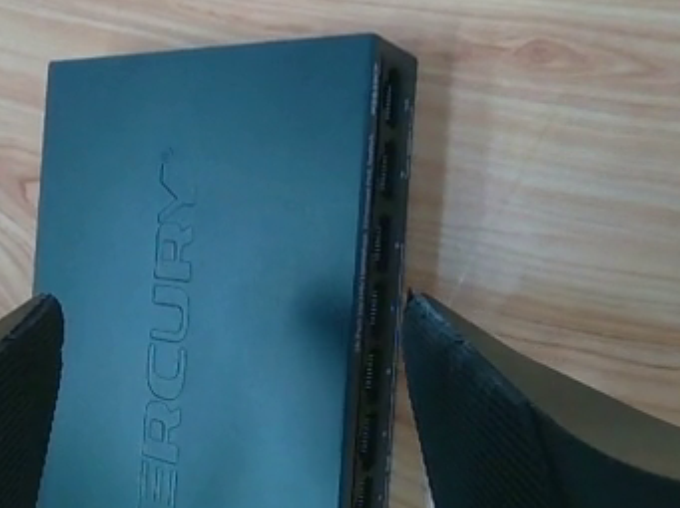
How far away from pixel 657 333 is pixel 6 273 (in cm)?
19.5

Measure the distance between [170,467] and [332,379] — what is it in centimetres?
5.0

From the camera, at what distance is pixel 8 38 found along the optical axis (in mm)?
251

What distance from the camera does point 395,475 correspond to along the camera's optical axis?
0.186 m

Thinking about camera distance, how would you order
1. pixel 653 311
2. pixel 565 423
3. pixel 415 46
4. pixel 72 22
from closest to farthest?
pixel 565 423 → pixel 653 311 → pixel 415 46 → pixel 72 22

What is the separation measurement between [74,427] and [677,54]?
16.5 cm

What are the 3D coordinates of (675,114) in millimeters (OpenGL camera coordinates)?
(65, 28, -160)

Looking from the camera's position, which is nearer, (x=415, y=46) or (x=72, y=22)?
(x=415, y=46)

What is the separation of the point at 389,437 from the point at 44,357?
83 mm

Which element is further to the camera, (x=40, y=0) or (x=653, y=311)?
(x=40, y=0)

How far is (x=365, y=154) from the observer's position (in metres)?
0.163

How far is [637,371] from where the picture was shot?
163mm

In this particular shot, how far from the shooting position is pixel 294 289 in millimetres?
170

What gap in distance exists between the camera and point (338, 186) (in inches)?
6.49

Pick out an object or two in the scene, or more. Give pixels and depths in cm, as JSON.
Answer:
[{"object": "box", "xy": [208, 399], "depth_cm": 17.9}]

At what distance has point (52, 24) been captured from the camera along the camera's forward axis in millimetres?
241

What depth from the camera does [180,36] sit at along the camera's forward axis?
0.216m

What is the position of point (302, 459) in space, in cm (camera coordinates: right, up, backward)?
(-0.9, -4.4, -16.8)
